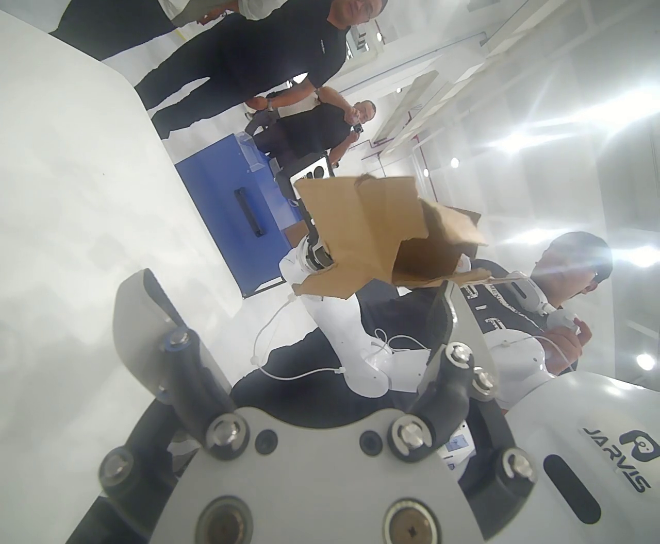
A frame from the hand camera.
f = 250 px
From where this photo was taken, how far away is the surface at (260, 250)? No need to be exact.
That's 695 mm.

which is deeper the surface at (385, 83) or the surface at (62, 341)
It would be the surface at (385, 83).

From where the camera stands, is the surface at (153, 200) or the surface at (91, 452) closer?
the surface at (91, 452)

